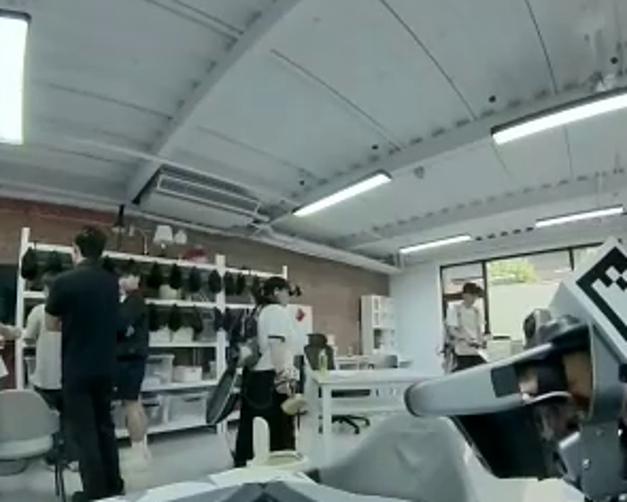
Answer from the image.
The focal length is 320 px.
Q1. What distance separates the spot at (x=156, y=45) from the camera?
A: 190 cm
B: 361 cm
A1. A

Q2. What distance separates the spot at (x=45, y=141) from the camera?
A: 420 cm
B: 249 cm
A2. B

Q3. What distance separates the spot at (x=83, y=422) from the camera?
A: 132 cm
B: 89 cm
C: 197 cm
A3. A

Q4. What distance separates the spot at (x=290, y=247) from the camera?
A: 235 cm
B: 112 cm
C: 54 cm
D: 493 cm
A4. D

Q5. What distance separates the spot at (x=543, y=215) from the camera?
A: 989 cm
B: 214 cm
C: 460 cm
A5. C

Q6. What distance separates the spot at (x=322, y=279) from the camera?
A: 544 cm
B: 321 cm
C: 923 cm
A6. A

